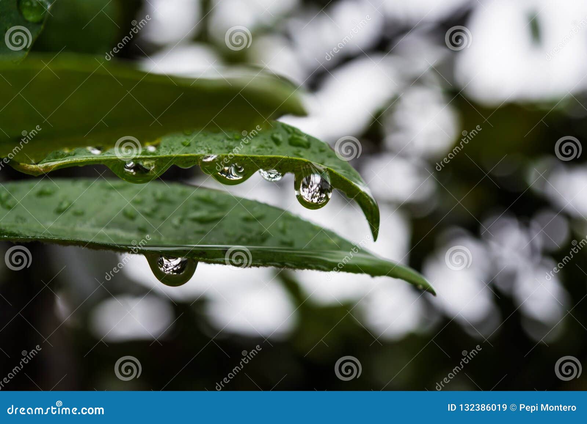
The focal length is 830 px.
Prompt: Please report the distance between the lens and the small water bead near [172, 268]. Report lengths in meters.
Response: 0.087 m.

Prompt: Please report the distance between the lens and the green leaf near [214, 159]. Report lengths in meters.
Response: 0.074 m.

